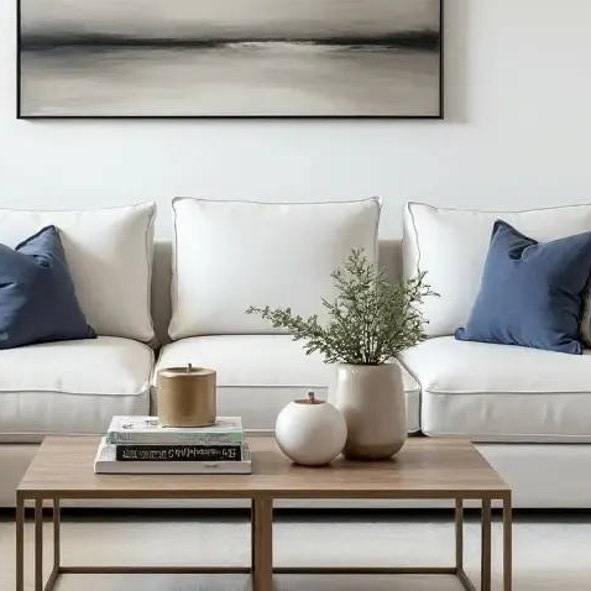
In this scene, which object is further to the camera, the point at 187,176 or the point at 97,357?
the point at 187,176

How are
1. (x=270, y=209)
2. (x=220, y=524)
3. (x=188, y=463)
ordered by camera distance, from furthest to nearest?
1. (x=270, y=209)
2. (x=220, y=524)
3. (x=188, y=463)

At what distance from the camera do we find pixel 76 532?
3.84 metres

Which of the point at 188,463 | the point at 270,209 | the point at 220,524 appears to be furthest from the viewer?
the point at 270,209

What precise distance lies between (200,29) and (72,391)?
65.7 inches

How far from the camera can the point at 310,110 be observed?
505 cm

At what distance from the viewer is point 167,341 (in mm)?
4666

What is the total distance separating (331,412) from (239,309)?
1.52 m

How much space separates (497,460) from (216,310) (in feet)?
3.61

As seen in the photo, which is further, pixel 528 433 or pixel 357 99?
pixel 357 99

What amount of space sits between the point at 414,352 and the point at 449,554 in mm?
778

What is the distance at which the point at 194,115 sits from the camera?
5019mm

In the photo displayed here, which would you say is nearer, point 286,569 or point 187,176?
point 286,569

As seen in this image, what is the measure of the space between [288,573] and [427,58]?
7.67 ft

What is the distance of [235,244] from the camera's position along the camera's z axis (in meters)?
4.57

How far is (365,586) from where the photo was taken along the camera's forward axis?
3.41m

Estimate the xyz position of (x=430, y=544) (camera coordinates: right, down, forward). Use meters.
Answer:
(0.36, 0.67, 3.77)

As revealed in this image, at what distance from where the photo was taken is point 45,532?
3.86 meters

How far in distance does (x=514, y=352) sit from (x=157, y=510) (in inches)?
45.8

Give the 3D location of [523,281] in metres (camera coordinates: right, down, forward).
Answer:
(0.70, -0.05, 4.26)

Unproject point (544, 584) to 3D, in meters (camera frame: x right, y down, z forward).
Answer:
(0.61, 0.71, 3.45)

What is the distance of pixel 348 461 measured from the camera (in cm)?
314

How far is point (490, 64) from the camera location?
510 cm
